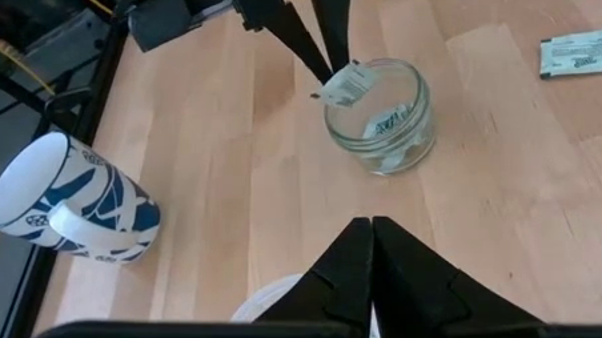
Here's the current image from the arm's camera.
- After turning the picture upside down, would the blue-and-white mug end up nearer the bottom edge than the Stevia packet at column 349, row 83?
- no
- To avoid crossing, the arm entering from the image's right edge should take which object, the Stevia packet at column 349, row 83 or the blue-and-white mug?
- the Stevia packet
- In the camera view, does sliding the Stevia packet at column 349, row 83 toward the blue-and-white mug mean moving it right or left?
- left
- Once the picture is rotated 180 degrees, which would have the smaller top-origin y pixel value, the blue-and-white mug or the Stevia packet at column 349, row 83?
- the blue-and-white mug
